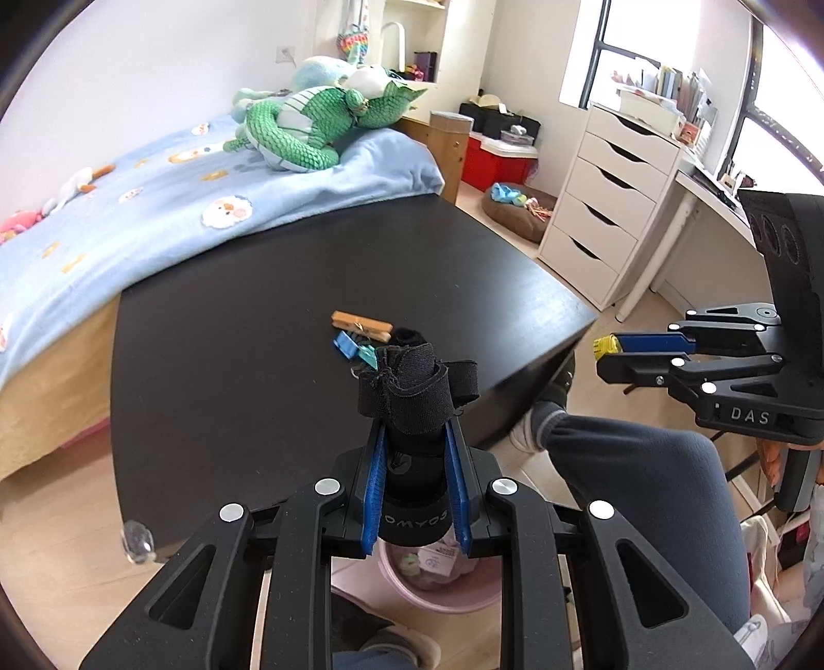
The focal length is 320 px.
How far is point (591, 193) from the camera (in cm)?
86.0
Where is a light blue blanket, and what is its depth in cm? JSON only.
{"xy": [178, 196], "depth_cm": 46.7}
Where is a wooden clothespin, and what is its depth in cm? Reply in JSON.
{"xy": [379, 331], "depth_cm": 30.9}
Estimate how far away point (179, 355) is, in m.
0.269
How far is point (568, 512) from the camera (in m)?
0.072
